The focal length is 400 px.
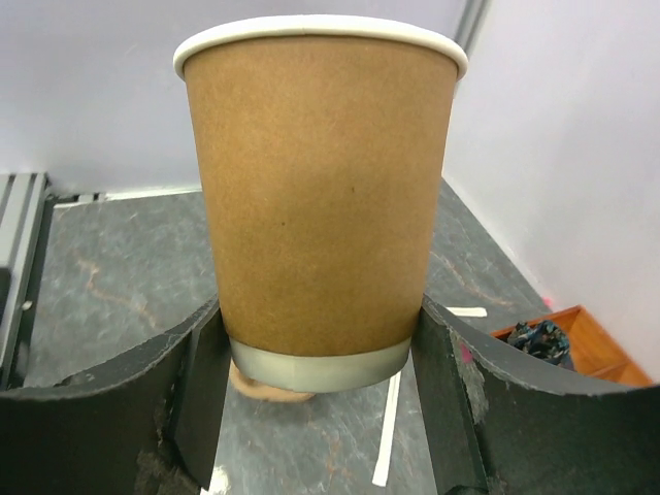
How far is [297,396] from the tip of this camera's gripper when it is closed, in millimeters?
313

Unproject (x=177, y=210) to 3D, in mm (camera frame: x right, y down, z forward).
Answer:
(-245, -61, 657)

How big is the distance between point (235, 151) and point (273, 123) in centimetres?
1.3

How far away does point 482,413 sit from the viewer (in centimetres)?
8.0

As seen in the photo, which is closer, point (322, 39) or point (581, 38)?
point (322, 39)

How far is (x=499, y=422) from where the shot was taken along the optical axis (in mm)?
72

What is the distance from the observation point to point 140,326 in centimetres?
50.3

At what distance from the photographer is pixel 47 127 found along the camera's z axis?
0.622 meters

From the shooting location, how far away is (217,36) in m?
0.088

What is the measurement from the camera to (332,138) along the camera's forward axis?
90 millimetres

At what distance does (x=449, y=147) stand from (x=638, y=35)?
0.376 metres

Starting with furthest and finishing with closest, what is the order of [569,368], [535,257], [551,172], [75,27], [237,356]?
[535,257]
[551,172]
[75,27]
[569,368]
[237,356]

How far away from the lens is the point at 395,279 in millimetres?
109

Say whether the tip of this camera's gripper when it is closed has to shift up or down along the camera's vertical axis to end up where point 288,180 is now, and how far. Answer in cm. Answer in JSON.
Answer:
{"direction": "up", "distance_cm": 3.6}

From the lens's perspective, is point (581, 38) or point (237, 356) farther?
point (581, 38)

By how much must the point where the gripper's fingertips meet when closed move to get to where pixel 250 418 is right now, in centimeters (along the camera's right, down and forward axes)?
(-8.4, 16.7, 29.5)

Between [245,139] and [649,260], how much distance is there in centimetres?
58.0

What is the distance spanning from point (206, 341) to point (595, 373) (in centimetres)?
56.0

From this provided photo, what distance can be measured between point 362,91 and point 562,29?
0.635 meters

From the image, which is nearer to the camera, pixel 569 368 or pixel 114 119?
pixel 569 368

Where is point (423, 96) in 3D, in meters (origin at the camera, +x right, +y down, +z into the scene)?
(0.023, -0.036, 0.096)

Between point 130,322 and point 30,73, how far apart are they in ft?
1.259

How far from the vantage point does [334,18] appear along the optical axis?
8.2 cm

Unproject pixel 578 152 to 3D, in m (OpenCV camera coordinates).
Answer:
(0.353, -0.136, 0.564)

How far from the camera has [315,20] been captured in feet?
0.269

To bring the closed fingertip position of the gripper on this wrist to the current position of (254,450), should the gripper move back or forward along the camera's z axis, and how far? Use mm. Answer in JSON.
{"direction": "forward", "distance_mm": 273}

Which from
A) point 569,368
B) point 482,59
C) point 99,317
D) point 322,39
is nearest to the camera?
point 322,39
